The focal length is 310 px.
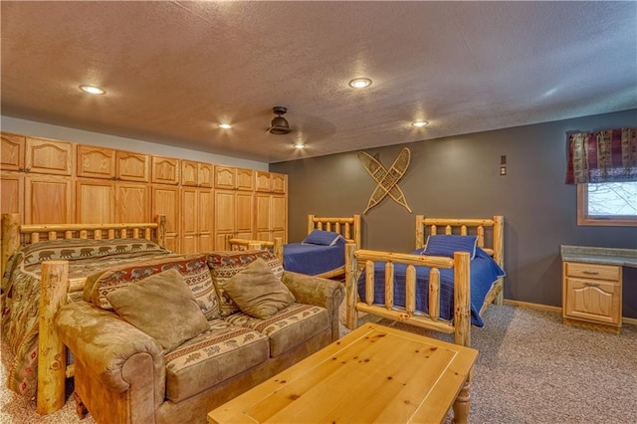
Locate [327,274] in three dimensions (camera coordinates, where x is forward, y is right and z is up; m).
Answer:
(4.46, 0.14, -0.91)

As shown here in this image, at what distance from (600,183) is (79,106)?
538cm

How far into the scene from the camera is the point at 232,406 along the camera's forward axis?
3.89ft

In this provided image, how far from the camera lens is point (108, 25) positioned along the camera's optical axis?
1708 millimetres

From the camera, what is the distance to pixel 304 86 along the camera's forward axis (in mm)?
2516

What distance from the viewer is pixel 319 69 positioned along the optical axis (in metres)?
2.22

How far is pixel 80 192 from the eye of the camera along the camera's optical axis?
3.34 m

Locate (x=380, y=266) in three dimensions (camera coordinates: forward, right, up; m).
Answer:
(2.93, 0.59, -0.52)

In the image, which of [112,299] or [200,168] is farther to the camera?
[200,168]

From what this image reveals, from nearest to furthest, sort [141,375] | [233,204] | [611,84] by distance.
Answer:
[141,375], [611,84], [233,204]

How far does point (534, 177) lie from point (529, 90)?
1.43m

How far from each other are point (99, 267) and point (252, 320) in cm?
165

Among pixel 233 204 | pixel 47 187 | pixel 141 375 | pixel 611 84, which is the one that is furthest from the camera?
pixel 233 204

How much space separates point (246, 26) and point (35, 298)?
2125mm

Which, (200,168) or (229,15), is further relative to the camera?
(200,168)

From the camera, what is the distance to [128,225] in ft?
11.8

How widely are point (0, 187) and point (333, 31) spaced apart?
3.31m

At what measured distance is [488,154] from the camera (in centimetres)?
392

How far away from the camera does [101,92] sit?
2631 mm

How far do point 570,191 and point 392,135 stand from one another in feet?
6.92

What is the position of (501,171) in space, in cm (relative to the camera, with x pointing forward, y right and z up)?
(384, 229, 50)

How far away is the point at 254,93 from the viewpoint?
2.67 m

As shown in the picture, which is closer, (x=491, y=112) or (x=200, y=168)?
(x=491, y=112)
